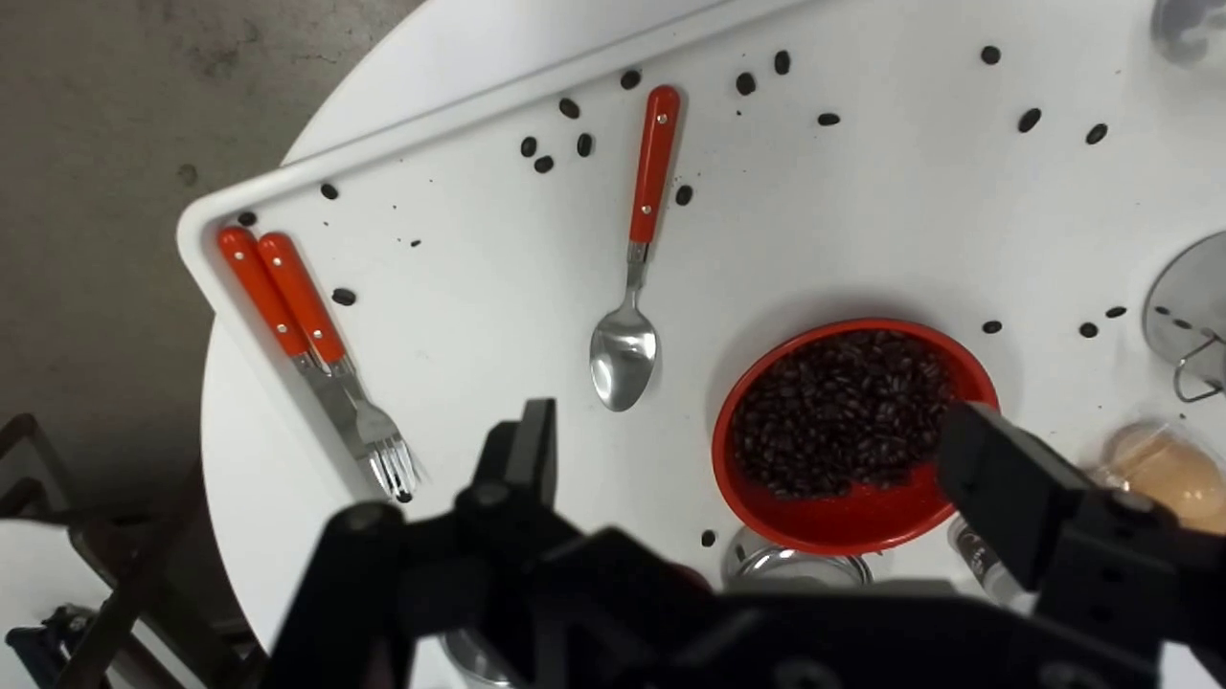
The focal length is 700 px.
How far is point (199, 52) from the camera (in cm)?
108.6
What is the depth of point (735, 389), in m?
0.417
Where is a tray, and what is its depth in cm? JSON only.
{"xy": [917, 213], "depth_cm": 40.7}
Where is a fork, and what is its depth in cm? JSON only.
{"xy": [394, 462], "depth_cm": 49.0}
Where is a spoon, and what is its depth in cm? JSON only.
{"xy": [624, 350], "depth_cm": 44.6}
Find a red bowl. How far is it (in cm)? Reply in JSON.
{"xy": [853, 524], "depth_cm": 44.8}
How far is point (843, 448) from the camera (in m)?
0.450
